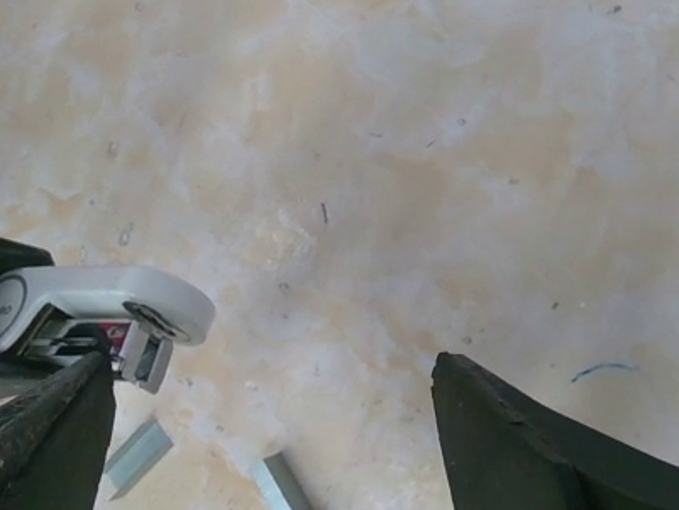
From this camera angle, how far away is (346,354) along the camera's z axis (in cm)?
23.0

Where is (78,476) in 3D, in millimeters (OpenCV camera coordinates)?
(-48, 41, 117)

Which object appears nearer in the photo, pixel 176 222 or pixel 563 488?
pixel 563 488

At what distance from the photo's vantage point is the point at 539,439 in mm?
96

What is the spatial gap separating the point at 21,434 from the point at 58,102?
24.0 centimetres

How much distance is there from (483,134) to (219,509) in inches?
6.49

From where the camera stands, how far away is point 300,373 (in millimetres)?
237

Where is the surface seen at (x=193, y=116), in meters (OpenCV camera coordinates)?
(-0.059, -0.056, 0.265)

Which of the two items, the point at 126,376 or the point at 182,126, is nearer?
the point at 126,376

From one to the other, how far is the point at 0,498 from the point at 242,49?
0.208 meters

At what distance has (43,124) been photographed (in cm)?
29.9

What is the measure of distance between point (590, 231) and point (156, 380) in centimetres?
13.4

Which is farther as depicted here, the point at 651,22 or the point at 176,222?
the point at 176,222

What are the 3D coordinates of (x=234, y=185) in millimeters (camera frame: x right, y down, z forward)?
(-41, -27, 255)

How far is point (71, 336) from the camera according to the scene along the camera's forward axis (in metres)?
0.154

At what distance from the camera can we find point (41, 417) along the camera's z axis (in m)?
0.100

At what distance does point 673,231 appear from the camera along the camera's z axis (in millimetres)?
195

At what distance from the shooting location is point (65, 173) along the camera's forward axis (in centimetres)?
29.1

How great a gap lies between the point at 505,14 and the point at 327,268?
10.2 cm

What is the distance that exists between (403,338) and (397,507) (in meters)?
0.056

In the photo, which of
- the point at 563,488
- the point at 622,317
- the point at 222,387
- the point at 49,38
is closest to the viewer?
the point at 563,488

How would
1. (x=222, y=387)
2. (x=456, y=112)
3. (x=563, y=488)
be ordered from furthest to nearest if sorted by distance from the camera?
(x=222, y=387), (x=456, y=112), (x=563, y=488)

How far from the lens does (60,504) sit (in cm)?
10.7
